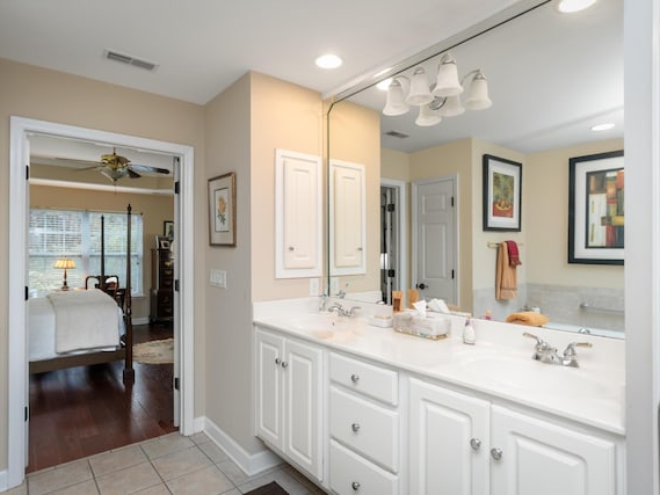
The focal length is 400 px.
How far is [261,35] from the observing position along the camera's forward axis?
2.05 m

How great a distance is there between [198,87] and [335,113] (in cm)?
95

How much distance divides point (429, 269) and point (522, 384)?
0.93m

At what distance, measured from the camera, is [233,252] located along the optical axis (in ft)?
8.58

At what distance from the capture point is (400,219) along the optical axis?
2437 millimetres

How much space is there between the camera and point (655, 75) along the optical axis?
0.84m

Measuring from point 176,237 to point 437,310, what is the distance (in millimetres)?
1969

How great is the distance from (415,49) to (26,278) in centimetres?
266

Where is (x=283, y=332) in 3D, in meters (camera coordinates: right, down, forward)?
(-0.26, 0.47, 2.20)

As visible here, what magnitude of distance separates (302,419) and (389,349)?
67cm

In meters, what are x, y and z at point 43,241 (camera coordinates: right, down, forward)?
(-4.53, -0.09, 6.24)

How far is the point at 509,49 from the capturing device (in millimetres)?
1862

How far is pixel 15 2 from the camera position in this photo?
177cm

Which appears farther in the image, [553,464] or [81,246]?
[81,246]

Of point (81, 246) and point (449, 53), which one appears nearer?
point (449, 53)

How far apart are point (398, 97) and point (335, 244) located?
102 centimetres

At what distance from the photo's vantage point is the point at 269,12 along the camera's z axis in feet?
6.08

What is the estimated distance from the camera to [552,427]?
113 cm

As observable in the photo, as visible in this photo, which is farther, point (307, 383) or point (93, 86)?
point (93, 86)

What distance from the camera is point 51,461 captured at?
2.50 meters

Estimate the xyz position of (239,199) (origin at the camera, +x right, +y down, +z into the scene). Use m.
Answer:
(-0.58, -0.31, 2.56)

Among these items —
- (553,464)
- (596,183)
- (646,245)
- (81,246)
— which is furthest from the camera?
(81,246)

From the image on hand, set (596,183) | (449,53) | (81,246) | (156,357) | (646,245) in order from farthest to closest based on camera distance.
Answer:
(81,246)
(156,357)
(449,53)
(596,183)
(646,245)
